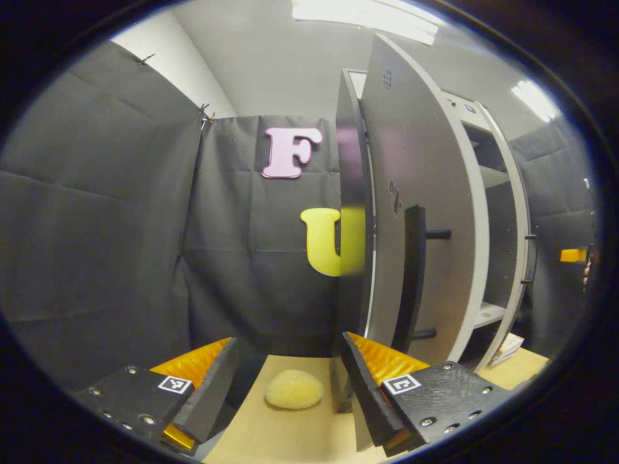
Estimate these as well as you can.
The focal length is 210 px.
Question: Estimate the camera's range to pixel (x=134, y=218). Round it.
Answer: around 20 inches

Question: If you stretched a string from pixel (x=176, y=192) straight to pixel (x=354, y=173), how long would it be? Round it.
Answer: around 29 inches

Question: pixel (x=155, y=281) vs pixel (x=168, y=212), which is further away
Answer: pixel (x=168, y=212)

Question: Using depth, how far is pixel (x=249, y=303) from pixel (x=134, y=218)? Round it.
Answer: around 23 inches

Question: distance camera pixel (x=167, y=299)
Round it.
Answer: around 24 inches

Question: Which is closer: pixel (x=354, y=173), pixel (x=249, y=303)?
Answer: pixel (x=354, y=173)

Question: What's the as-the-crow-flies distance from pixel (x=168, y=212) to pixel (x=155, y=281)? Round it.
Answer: around 13 inches

